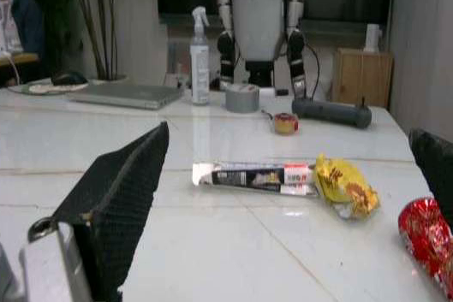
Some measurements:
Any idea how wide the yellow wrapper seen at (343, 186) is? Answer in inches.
2.4 inches
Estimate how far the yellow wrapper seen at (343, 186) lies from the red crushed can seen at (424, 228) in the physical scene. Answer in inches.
4.7 inches
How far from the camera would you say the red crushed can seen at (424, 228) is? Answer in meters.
0.331 meters
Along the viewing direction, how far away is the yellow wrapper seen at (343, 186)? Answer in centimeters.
42.7 centimeters
